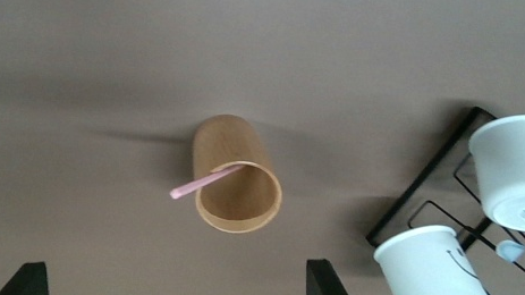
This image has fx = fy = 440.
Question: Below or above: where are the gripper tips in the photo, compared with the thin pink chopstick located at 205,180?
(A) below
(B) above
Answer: (A)

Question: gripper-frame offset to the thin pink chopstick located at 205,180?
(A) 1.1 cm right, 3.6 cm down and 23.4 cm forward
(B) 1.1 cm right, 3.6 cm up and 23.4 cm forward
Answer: (A)

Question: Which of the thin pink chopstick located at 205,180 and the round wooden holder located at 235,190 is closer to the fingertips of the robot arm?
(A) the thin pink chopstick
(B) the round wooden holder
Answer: (A)

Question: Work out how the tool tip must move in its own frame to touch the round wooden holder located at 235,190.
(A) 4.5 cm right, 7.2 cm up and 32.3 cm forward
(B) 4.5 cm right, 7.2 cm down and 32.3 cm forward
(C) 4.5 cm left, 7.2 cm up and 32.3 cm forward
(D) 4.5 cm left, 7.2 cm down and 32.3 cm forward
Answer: (B)

